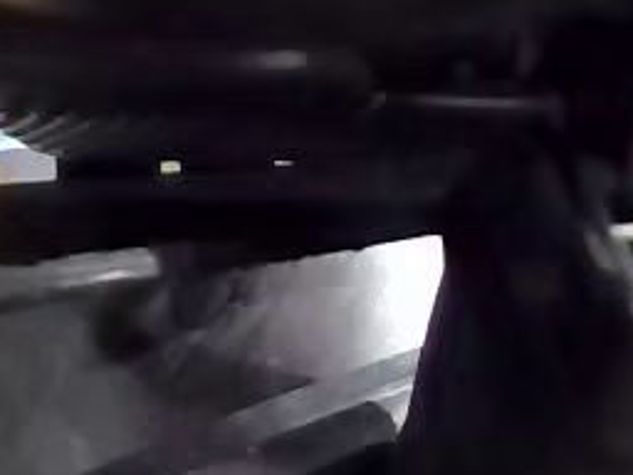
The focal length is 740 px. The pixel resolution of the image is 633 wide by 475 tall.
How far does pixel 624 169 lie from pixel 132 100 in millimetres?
38

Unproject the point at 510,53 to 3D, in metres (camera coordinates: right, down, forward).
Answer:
(0.014, -0.013, 0.057)

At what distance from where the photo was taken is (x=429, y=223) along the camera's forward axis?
0.079 m

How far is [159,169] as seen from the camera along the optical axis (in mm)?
79

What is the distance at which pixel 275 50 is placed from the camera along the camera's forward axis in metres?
0.055

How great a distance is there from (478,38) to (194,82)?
0.021 m

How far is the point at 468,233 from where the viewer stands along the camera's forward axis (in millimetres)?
63

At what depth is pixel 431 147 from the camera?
67 mm

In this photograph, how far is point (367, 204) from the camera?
0.259 ft

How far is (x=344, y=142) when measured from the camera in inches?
2.70

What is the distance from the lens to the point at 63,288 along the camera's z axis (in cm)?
6.7

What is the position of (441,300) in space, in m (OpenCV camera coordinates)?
(0.011, 0.006, 0.069)

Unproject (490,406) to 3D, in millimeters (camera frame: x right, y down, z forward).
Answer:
(14, 14, 61)

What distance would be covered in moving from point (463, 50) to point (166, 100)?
0.023 m

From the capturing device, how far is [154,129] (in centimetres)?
6.7
